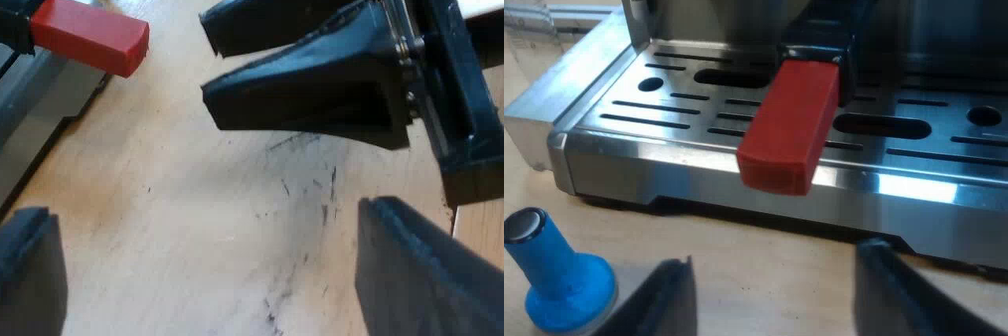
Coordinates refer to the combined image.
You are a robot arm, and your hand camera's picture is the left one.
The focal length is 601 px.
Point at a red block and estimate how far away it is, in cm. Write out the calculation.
Pixel: (92, 37)
Opposite edges: (31, 18), (145, 53)
Apparent span = sqrt((145 - 31)^2 + (53 - 18)^2) = 119 px
Actual span ≈ 4.9 cm
Distance from the camera = focal length * actual span / apparent span = 601 * 4.9 / 119 = 24.7 cm
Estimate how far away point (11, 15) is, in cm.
24.8
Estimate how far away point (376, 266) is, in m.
0.108
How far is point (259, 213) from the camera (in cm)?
36.3
